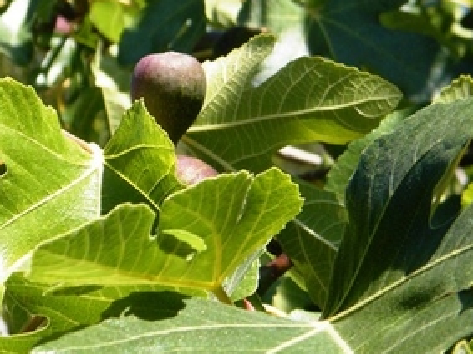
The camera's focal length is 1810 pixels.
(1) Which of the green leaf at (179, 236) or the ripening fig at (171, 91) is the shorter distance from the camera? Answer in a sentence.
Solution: It looks like the green leaf is nearer.
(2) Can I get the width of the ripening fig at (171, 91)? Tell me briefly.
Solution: roughly 4.0 cm
